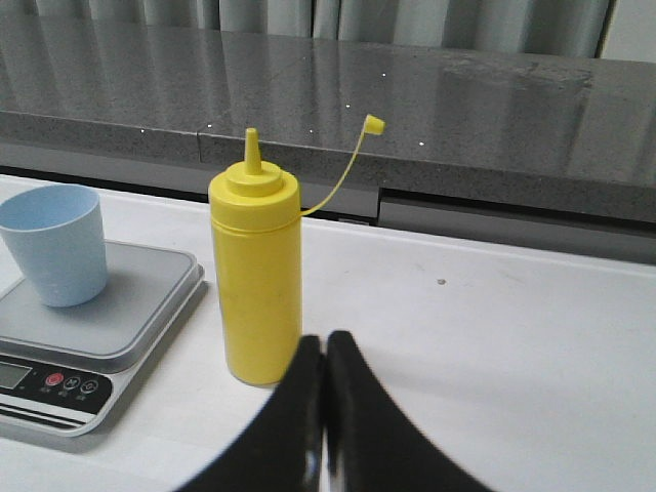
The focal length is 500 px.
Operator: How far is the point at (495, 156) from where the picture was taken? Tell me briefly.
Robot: From where the picture was taken, the point at (495, 156) is about 56.7 centimetres away.
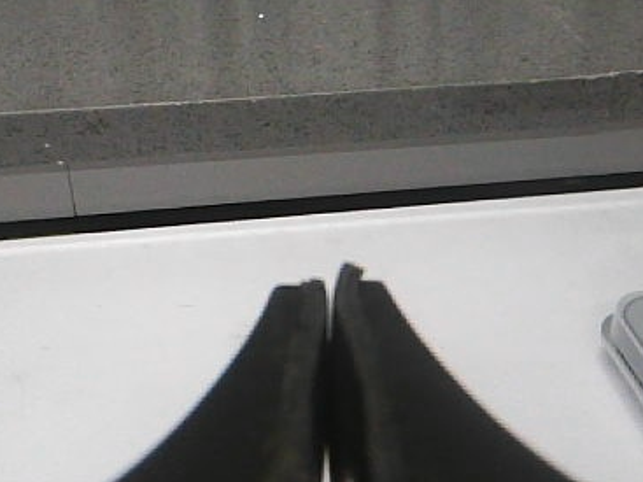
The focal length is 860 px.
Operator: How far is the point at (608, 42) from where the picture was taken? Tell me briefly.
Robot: From where the picture was taken, the point at (608, 42) is about 62.5 centimetres away.
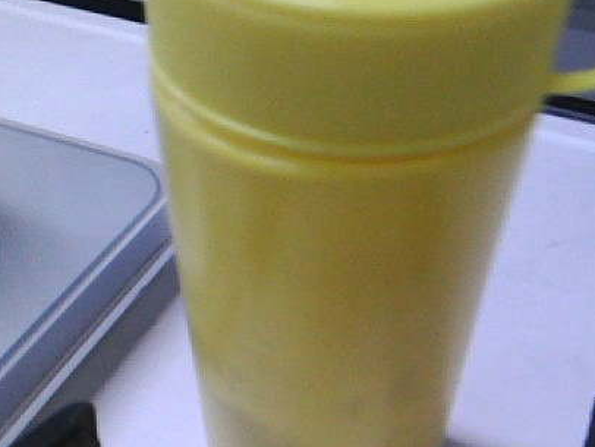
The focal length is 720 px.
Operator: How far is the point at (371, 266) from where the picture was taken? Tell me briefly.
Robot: From where the picture was taken, the point at (371, 266) is about 10.9 centimetres away.
